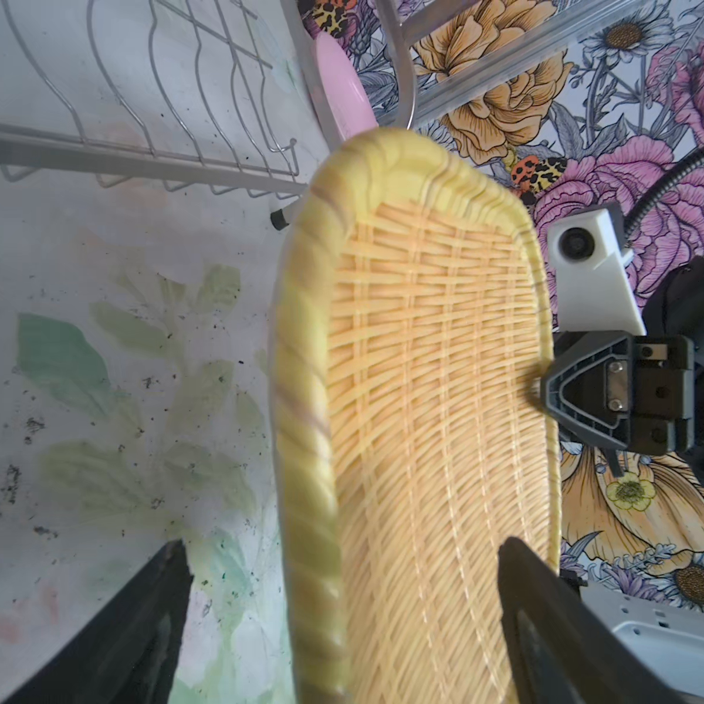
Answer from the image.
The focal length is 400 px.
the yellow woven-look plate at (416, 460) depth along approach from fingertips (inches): 2.1
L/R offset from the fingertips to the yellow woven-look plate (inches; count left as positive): -1.1
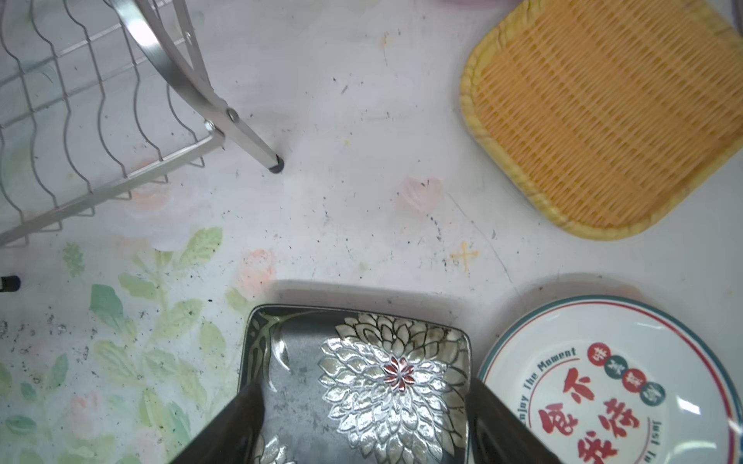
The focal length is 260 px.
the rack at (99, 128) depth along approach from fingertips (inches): 9.4
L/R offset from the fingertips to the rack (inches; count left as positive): 10.9
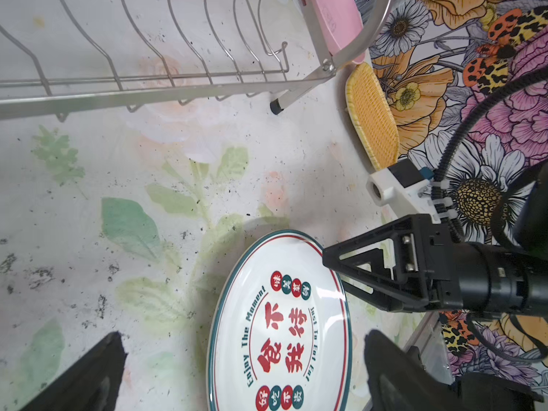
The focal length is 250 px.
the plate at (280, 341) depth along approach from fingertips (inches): 3.8
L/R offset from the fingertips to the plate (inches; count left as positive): -1.4
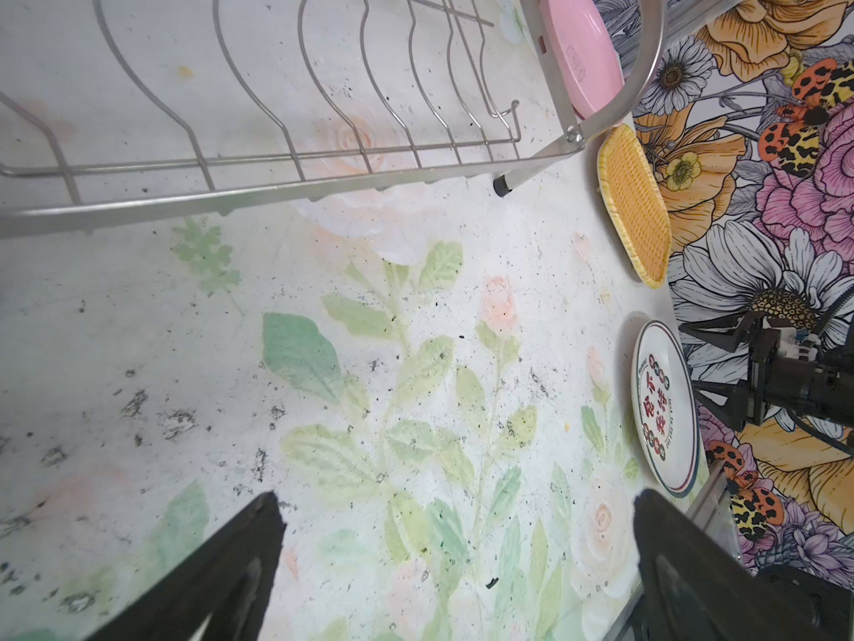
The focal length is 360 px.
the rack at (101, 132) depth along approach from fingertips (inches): 3.9
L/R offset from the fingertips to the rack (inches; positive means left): 5.6
